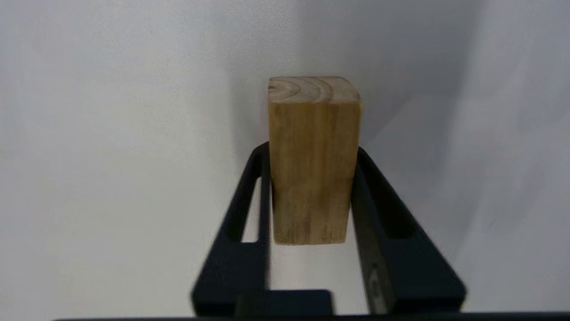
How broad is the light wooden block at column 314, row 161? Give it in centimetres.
roughly 2.8 cm
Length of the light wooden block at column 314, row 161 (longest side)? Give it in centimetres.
roughly 6.3 cm
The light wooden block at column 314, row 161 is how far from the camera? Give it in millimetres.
roughly 93 mm
